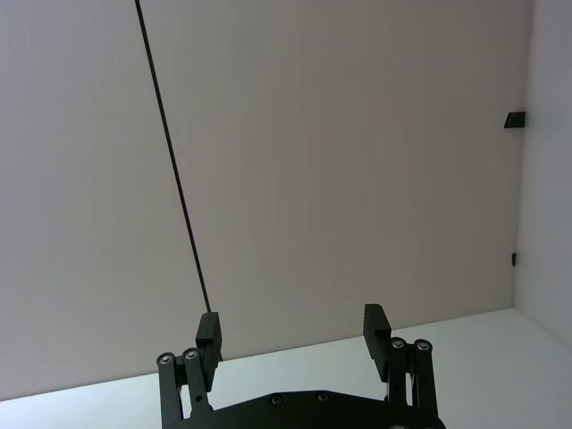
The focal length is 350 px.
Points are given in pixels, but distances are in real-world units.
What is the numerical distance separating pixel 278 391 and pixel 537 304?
35.2 centimetres

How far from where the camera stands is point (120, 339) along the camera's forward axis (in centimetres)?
45.4

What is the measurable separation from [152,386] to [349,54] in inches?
18.69

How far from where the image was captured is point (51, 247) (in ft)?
1.355

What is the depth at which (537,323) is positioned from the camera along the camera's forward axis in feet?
1.513

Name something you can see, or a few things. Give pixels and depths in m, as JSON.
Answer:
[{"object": "wall", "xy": [357, 161], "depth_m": 0.421}]

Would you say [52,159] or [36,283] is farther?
[36,283]

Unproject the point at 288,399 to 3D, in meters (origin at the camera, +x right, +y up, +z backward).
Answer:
(0.001, -0.057, -0.108)

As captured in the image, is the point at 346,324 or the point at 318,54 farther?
the point at 346,324

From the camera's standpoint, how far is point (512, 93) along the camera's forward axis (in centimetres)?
41.7

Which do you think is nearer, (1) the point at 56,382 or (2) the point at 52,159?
(2) the point at 52,159

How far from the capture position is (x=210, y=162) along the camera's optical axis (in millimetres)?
405

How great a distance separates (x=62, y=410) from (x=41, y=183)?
28.5 centimetres

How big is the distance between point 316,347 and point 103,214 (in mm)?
324

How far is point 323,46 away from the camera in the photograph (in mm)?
383

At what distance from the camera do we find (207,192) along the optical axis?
41.4 centimetres

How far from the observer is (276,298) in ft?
1.510

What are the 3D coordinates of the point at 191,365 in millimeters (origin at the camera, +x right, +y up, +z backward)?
(-38, -61, -142)
